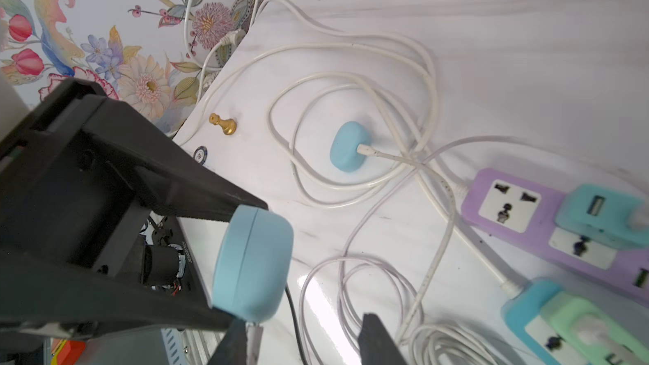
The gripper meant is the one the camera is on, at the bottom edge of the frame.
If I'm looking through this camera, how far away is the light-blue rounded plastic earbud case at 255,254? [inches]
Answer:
Around 3.6 inches
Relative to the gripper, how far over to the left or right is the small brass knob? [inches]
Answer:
Left: 4.8 inches
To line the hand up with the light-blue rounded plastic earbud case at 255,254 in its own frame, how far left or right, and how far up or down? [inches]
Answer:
Left: 0.5 inches and up: 1.0 inches
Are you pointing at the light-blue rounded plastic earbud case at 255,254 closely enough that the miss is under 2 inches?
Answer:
Yes
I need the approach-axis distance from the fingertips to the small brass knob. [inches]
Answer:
Around 16.7 inches
